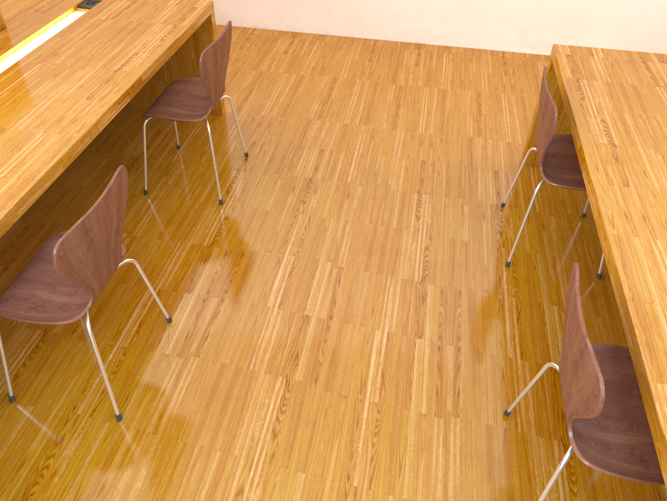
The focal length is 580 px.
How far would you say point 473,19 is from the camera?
391 cm

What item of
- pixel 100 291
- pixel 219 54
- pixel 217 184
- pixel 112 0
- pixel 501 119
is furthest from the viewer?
pixel 501 119

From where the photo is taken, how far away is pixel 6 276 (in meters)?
2.24

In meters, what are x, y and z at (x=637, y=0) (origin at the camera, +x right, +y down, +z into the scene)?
(1.93, -1.58, 3.67)

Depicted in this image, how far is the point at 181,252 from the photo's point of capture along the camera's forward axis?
7.80 feet

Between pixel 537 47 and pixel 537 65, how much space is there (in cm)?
21

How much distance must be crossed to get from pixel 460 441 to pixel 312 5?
3.27 m

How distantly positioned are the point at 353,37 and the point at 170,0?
1603 mm

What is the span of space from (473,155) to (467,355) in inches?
51.9

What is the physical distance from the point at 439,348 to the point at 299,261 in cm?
67

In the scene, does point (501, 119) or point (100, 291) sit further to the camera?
point (501, 119)

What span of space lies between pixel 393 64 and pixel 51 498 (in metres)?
3.14

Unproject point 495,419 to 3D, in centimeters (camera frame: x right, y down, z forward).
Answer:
(51, 53, 183)

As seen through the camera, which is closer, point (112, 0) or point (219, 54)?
point (219, 54)

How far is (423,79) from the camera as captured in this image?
12.0 feet

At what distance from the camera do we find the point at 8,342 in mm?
2005

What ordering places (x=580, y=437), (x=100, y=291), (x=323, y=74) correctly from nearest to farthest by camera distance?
(x=580, y=437) → (x=100, y=291) → (x=323, y=74)

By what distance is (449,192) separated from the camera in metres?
2.74

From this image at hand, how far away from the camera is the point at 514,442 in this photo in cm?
177

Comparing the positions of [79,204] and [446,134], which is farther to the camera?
[446,134]

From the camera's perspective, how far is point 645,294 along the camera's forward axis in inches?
55.3

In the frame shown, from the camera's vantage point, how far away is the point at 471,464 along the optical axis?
1711mm

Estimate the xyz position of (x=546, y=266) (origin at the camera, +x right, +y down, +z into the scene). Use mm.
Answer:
(871, 65, 2367)
